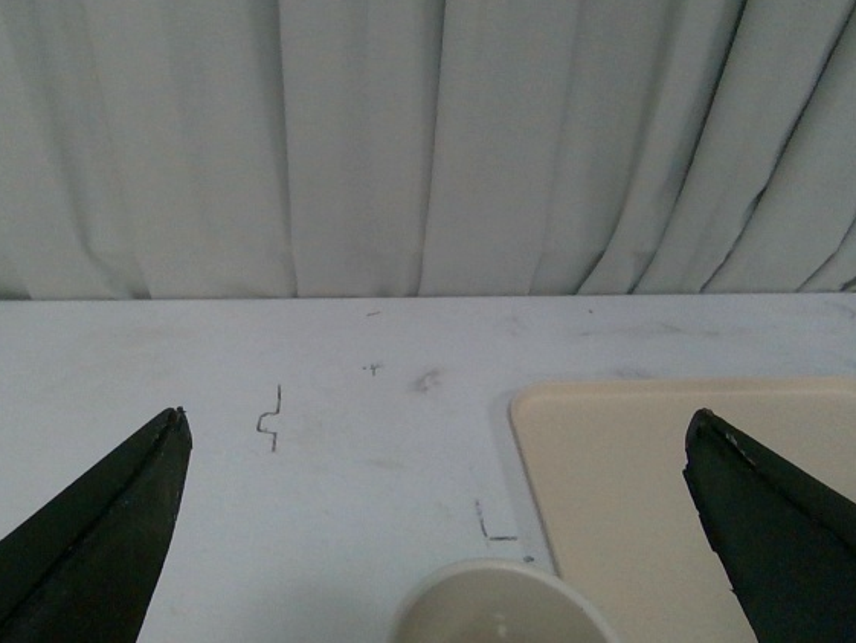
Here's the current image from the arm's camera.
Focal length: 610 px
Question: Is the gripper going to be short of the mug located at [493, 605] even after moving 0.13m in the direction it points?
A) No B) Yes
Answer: A) No

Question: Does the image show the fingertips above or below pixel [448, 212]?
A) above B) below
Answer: B) below

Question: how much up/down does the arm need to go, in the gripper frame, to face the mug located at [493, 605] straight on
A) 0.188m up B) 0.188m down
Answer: B) 0.188m down

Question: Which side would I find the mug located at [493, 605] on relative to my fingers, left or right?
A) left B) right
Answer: B) right

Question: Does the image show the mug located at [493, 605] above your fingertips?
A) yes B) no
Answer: B) no

